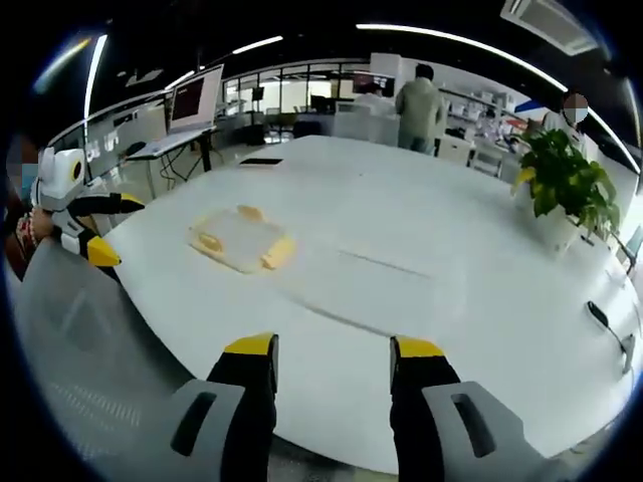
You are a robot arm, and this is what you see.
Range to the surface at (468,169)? 88.5 centimeters.
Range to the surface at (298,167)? 63.4 centimeters.
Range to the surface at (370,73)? 261.4 centimeters.
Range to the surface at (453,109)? 370.6 centimeters.
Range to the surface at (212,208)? 41.2 centimeters.
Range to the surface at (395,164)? 73.8 centimeters.
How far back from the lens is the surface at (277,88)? 403.1 centimeters.
